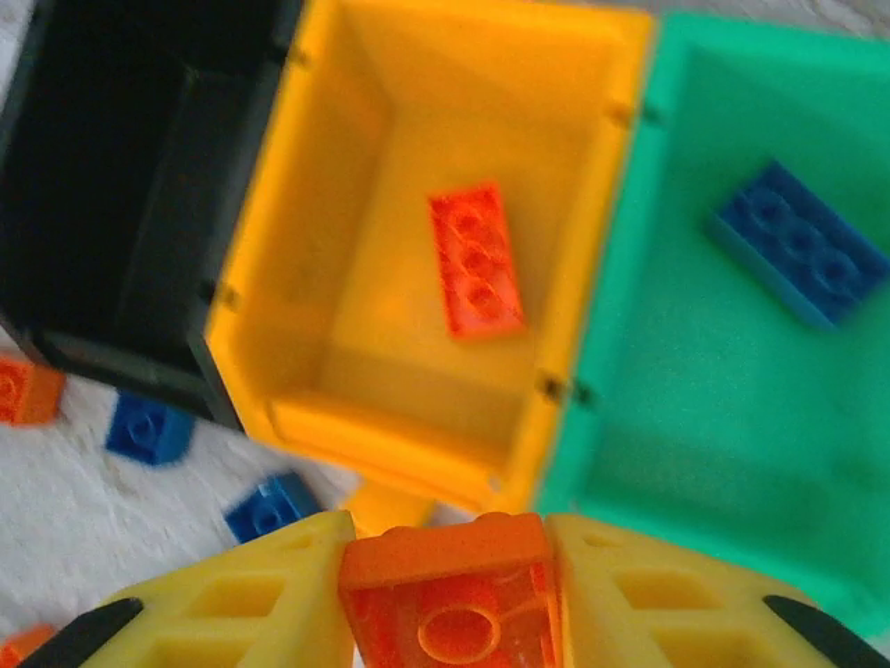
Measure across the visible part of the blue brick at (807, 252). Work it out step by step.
True span ≈ 6.0 cm
Endpoints: (743, 188), (858, 303)
Apparent span = sqrt((858 - 743)^2 + (303 - 188)^2) = 163 px
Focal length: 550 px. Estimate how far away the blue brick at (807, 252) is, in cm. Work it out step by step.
Distance from the camera = focal length * true span / apparent span = 550 * 6.0 / 163 = 20.2 cm
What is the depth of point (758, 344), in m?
0.224
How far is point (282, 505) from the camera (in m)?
0.240
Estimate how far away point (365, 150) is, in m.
0.244
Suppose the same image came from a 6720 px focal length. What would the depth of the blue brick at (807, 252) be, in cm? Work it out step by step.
Distance from the camera = focal length * true span / apparent span = 6720 * 6.0 / 163 = 247.4 cm
